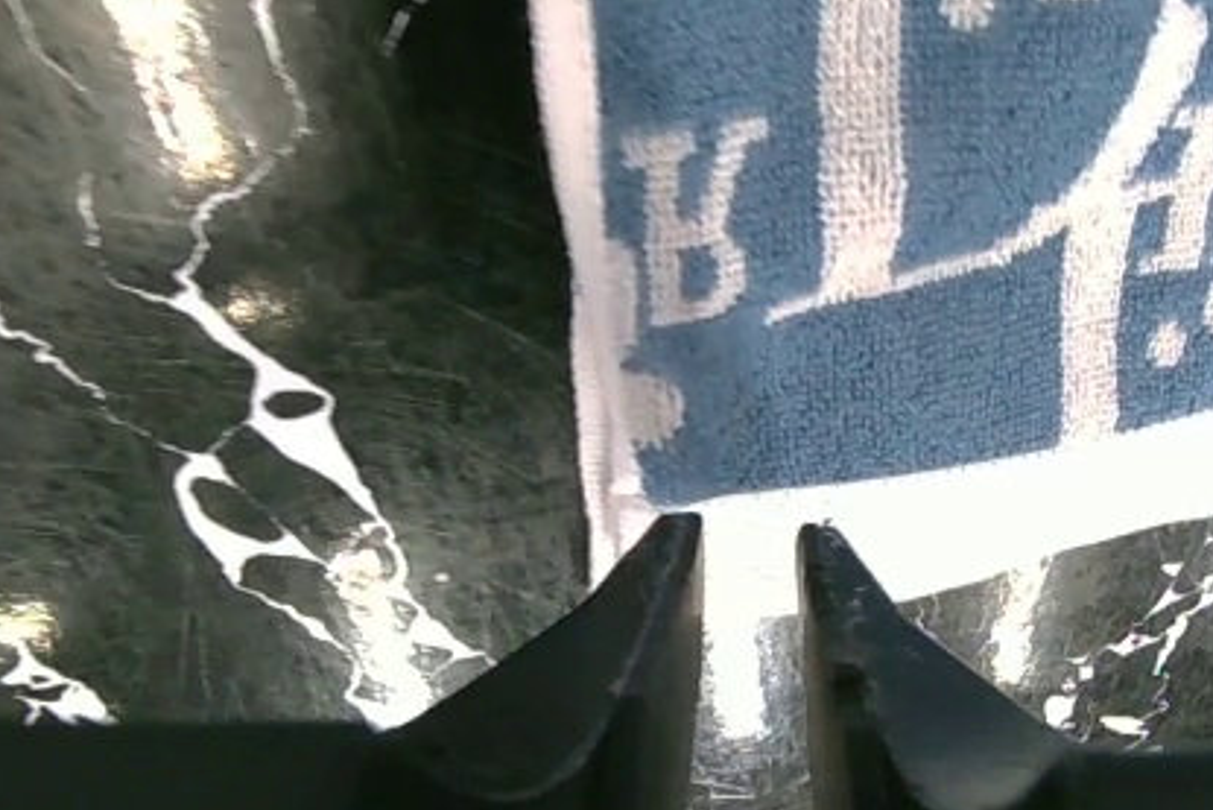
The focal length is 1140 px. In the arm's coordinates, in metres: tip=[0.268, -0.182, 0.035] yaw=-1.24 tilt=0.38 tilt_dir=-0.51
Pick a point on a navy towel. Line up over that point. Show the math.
Navy towel: at (1141, 135)
Spot straight below the gripper: (720, 483)
Offset right in the picture ≈ 0.057 m
Offset up in the picture ≈ 0.046 m
Picture right, in the arm's axes = (cos(yaw), sin(yaw)) = (cos(-1.24), sin(-1.24)) = (0.325, -0.946)
Picture up, in the arm's axes = (-sin(yaw), cos(yaw)) = (0.946, 0.325)
Move = offset right × picture right + offset up × picture up = 0.057 × (0.325, -0.946) + 0.046 × (0.946, 0.325) = (0.062, -0.039) m
Target = tip + move = (0.268, -0.182) + (0.062, -0.039) = (0.330, -0.221) m
Length of the move = √(0.062² + (-0.039)²) = 0.073 m
Lined up before moving (within 0.02 m)? 0.073 ≥ 0.02, so no
